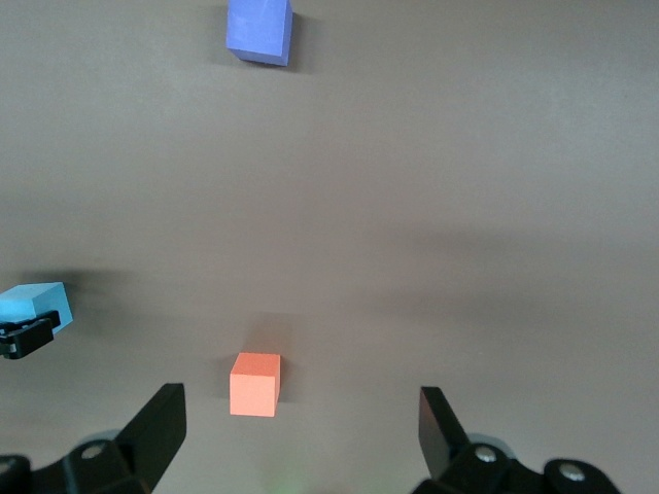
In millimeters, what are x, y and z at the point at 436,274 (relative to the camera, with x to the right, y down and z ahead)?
(143, 35, 550)

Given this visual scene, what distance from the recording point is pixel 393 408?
1.994 feet

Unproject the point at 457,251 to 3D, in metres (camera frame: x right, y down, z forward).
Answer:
(0.171, 0.004, 0.542)

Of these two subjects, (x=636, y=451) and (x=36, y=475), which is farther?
(x=636, y=451)

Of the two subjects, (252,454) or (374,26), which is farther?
(252,454)

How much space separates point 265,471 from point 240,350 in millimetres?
223

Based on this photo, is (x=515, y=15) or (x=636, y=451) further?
(x=636, y=451)

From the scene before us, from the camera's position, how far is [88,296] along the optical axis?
555 mm

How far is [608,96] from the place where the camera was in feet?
1.61

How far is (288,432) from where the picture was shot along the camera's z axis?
61.9cm

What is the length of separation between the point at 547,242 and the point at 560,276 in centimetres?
5.6

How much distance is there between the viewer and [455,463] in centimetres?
10.3

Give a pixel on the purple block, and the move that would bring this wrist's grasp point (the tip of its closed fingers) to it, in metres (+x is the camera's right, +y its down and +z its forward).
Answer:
(258, 29), offset (-0.066, -0.289, 0.250)

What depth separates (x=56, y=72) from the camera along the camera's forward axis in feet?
1.56

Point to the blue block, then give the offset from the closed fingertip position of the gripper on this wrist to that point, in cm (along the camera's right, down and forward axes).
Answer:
(36, 305), offset (-36.4, 1.2, 33.6)

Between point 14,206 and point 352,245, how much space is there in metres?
0.45

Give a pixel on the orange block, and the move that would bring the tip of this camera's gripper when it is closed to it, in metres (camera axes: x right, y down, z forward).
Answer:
(254,384), offset (-0.092, 0.122, 0.367)

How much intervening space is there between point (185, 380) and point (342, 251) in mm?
306

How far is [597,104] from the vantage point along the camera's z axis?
1.616ft

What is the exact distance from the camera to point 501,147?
0.51m
